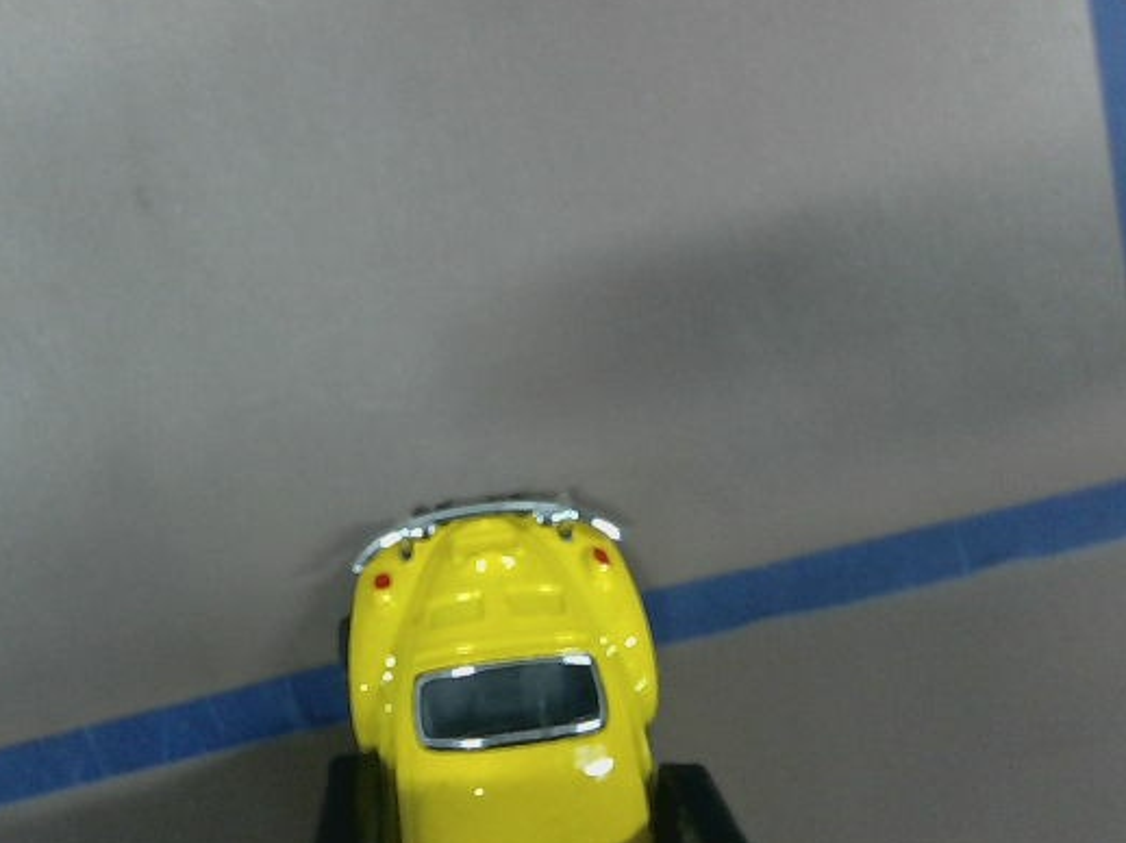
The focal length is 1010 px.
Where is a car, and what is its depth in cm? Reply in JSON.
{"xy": [503, 678], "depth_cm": 13.8}
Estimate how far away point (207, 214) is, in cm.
15.6
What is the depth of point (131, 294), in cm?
15.8
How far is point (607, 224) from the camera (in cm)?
15.6
